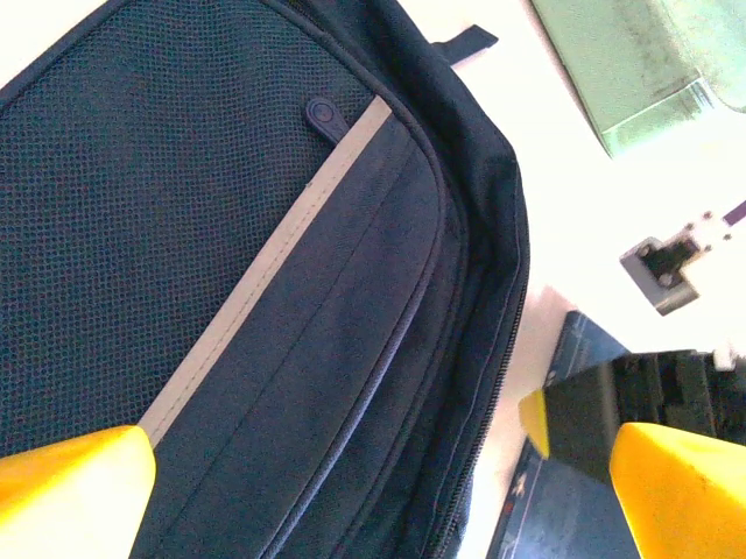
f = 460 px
**Question:** left shift needed to align gripper with the black strap @ (474, 40)? Write 1 for yes and 0 for no.
**Answer:** 0

**Question:** The gripper must shift which way to line up with the bag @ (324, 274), left or right?
**Answer:** left

**Question:** Distance from the jaw tips to the bag along the approach axis? (Unit: centimeters)
**Answer:** 9.6 cm

**Question:** For the tool to point directly at the black strap @ (474, 40), does it move up or down in the camera picture?
**Answer:** up

